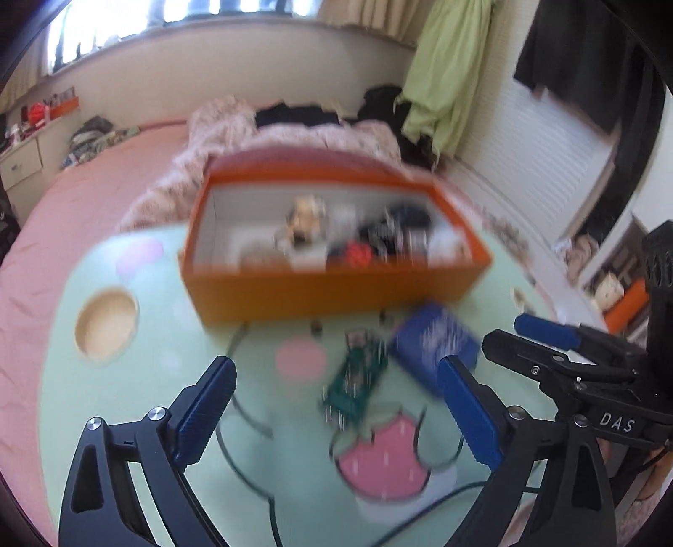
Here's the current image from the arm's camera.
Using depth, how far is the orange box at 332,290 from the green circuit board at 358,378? 2.3 inches
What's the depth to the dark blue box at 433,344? 7.2 inches
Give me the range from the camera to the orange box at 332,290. 6.7 inches
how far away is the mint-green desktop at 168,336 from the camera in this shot 6.6 inches
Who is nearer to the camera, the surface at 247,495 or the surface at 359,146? The surface at 247,495
